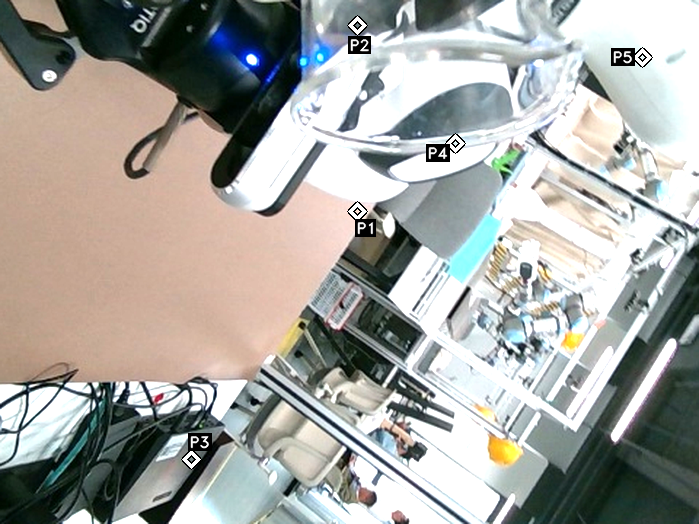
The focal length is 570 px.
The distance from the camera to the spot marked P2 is 3.9 inches.
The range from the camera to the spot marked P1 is 50.7 inches.
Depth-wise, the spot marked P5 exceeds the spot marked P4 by 7.5 inches.
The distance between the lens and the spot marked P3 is 44.8 inches.
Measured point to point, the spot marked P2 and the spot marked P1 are 46.9 inches apart.
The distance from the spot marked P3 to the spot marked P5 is 42.4 inches.
